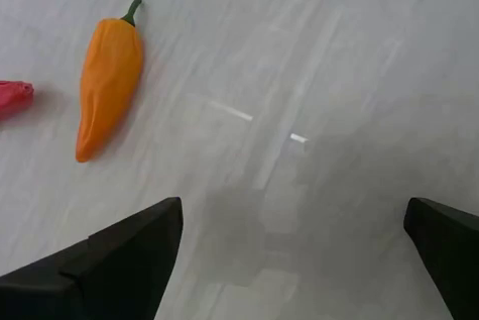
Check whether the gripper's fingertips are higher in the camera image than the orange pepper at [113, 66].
no
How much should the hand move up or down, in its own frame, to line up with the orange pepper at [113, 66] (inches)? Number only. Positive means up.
1.9
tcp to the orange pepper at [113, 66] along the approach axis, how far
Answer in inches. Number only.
1.2
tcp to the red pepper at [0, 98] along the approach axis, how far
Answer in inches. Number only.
1.3
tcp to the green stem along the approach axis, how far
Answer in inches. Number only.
1.6
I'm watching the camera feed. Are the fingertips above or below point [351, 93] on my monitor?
below
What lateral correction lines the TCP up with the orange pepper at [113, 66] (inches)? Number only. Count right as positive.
-2.7
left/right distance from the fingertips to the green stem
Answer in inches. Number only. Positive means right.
-2.5
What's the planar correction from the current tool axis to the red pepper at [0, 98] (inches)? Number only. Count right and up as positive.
[-4.6, 1.4]
